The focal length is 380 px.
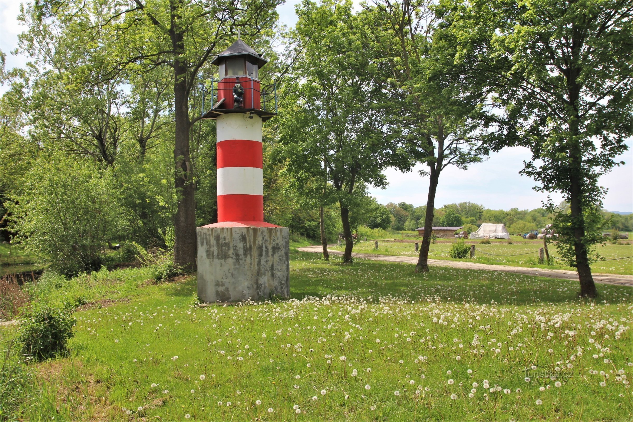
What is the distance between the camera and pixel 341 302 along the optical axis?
11625mm

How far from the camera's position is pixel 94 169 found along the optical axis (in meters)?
27.7

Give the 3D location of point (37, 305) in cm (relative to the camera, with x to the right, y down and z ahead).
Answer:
(-564, 190, 767)

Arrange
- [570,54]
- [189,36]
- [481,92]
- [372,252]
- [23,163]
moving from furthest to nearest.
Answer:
[372,252] → [23,163] → [189,36] → [481,92] → [570,54]

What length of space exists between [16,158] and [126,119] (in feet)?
29.9

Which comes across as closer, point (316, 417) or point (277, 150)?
point (316, 417)

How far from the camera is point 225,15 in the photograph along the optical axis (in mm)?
18469

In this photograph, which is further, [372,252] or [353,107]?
[372,252]

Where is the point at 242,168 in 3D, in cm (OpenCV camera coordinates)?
(-264, -152, 1351)

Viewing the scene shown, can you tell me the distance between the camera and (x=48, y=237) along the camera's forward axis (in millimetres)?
22609

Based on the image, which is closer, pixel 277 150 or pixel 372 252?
pixel 277 150

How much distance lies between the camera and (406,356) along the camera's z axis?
648 centimetres

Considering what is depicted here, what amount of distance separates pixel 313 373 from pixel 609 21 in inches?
584

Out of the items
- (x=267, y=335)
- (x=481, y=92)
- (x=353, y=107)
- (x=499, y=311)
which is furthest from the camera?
(x=353, y=107)

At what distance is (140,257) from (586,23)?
1087 inches

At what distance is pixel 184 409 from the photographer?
5.08 meters

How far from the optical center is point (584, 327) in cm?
768

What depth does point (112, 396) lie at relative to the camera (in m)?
5.52

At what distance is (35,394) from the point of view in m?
5.23

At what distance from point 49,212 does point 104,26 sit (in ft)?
37.8

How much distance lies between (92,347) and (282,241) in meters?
6.84

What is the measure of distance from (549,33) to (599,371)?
11.8m

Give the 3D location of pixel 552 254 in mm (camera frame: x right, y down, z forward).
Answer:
(22013, 4073, 35438)
